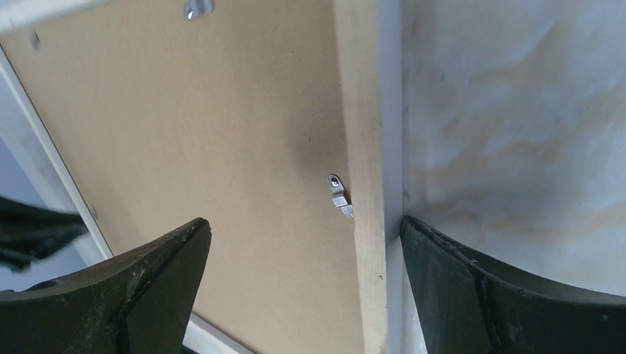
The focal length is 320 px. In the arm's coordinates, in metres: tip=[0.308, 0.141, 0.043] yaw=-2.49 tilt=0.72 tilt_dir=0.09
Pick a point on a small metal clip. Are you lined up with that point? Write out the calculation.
Small metal clip: at (339, 197)
Spot straight below the gripper: (333, 200)
Gap right in the picture ~ 0.004 m
Gap up in the picture ~ 0.004 m
Picture right, in the arm's axes = (cos(yaw), sin(yaw)) = (cos(-2.49), sin(-2.49)) = (-0.795, -0.606)
Picture up, in the arm's axes = (-sin(yaw), cos(yaw)) = (0.606, -0.795)
Move = gap right * picture right + gap up * picture up = 0.004 * (-0.795, -0.606) + 0.004 * (0.606, -0.795) = (-0.001, -0.006) m
New position = tip + move = (0.308, 0.141) + (-0.001, -0.006) = (0.307, 0.135) m
Length of the move = sqrt((-0.001)**2 + (-0.006)**2) = 0.006 m
Lined up (within 0.02 m)? 0.006 < 0.02, so yes
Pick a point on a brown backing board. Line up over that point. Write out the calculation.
Brown backing board: at (190, 107)
Spot straight below the gripper: (333, 200)
Gap right in the picture ~ -0.112 m
Gap up in the picture ~ 0.030 m
Picture right, in the arm's axes = (cos(yaw), sin(yaw)) = (cos(-2.49), sin(-2.49)) = (-0.795, -0.606)
Picture up, in the arm's axes = (-sin(yaw), cos(yaw)) = (0.606, -0.795)
Move = gap right * picture right + gap up * picture up = -0.112 * (-0.795, -0.606) + 0.030 * (0.606, -0.795) = (0.107, 0.044) m
New position = tip + move = (0.308, 0.141) + (0.107, 0.044) = (0.415, 0.185) m
Length of the move = sqrt(0.107**2 + 0.044**2) = 0.116 m
Already lined up (within 0.02 m)? 0.116 >= 0.02, so no
